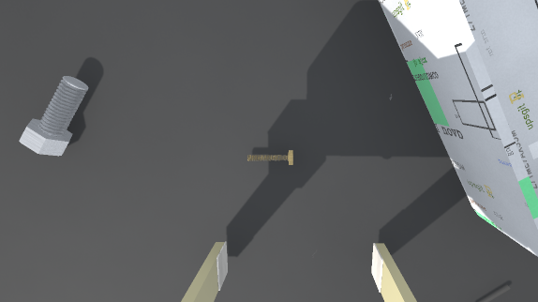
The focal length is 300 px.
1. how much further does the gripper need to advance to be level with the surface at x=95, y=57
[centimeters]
0.6cm
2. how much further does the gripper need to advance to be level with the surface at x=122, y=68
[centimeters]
0.6cm
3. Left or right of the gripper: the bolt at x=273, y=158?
left
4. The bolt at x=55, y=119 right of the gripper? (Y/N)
N
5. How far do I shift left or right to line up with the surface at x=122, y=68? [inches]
3.2in left
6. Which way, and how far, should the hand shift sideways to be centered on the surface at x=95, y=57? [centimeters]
9.3cm left
